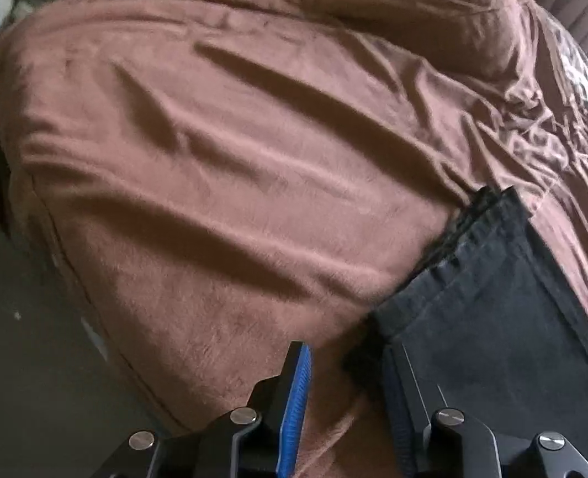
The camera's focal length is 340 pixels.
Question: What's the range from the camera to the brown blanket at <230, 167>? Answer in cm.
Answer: 20.2 centimetres.

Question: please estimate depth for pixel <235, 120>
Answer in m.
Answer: 0.225 metres.

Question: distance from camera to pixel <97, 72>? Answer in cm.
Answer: 20.1 centimetres.

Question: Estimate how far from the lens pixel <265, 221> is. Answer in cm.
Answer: 19.3 centimetres.

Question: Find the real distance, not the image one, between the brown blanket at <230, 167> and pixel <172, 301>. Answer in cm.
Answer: 8.9 centimetres.

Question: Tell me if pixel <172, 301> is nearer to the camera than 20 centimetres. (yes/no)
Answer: Yes.

